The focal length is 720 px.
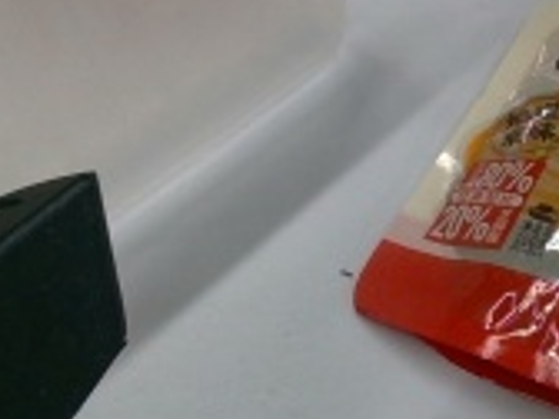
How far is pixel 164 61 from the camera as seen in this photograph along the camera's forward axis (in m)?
0.190

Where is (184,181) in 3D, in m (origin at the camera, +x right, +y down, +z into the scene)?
(-0.026, -0.008, 0.220)

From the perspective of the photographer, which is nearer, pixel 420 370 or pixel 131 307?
pixel 420 370

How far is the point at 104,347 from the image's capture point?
8.1cm

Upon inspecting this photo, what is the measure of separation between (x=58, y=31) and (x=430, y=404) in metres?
0.115

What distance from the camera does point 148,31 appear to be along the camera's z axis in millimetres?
181

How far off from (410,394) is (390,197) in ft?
0.195

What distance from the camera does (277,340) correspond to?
180mm

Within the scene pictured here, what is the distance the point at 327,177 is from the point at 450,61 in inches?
2.43

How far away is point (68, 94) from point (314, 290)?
0.074 m

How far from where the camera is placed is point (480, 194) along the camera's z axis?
0.179m

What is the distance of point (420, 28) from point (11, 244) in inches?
7.95

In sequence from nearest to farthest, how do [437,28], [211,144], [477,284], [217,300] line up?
[477,284], [217,300], [211,144], [437,28]

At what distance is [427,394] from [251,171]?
0.287 feet

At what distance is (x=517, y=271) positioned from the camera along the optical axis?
157 mm

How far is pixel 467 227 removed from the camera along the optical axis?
0.567 ft

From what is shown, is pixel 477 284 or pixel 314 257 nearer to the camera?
pixel 477 284

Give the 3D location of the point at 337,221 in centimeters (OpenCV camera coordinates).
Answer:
(1.7, 0.3, 20.0)

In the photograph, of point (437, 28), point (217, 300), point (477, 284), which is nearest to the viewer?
point (477, 284)

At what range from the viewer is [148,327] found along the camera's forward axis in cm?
19.0

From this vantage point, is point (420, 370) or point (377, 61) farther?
point (377, 61)

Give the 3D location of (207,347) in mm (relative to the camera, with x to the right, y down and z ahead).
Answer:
(-17, 34, 183)

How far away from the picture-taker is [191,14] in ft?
0.613
